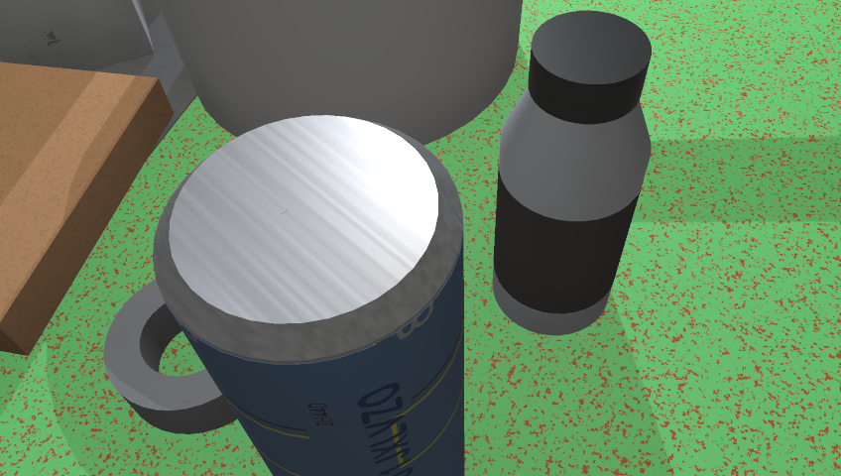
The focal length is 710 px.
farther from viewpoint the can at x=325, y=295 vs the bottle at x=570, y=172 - The bottle.
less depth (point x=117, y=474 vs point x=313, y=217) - Point x=313, y=217.
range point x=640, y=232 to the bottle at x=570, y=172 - 102 millimeters.
